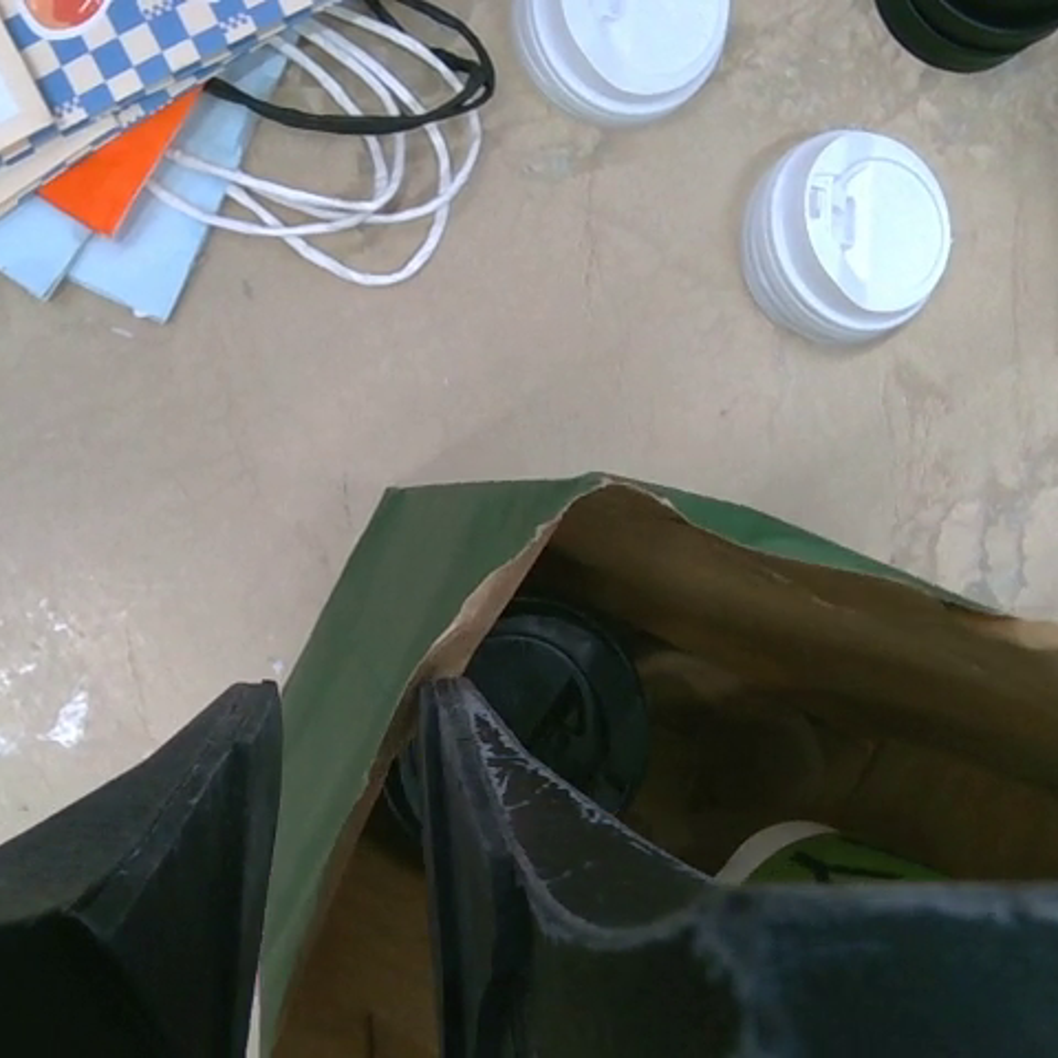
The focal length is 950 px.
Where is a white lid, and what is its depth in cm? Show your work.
Position in the image: (878, 219)
Endpoints: (879, 135), (879, 311)
Apparent span = 311 - 135 = 176 px
True span ~ 7.6 cm
Depth = focal length * true span / apparent span = 950 * 7.6 / 176 = 41.0 cm
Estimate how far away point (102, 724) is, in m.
0.389
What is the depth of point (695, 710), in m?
0.367
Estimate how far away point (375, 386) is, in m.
0.399
